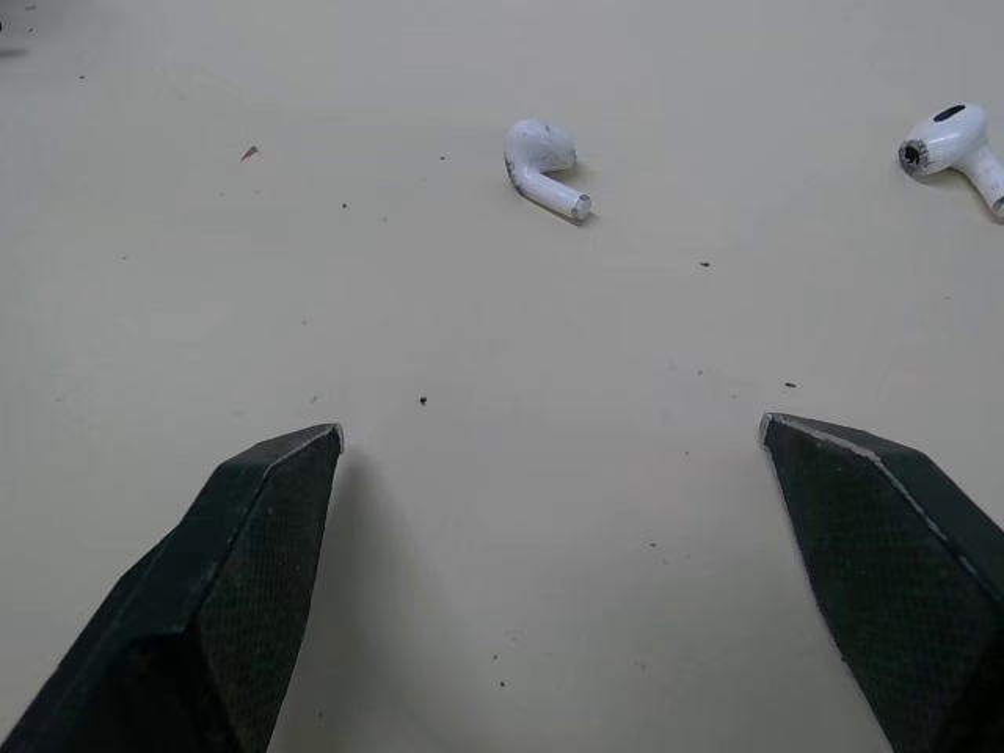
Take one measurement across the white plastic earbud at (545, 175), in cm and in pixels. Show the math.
True span ≈ 2.0 cm
Edge pixels: (530, 120), (556, 210)
Span in pixels = √((556 - 530)² + (210 - 120)²) = 94 px
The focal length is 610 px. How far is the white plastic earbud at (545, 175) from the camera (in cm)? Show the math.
Depth = focal length · true span / span in pixels = 610 · 2.0 / 94 = 13.0 cm
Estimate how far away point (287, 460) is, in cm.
7.8
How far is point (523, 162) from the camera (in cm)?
13.4
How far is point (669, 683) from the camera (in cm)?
8.6
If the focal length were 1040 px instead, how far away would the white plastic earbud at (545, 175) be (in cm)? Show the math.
Depth = focal length · true span / span in pixels = 1040 · 2.0 / 94 = 22.1 cm
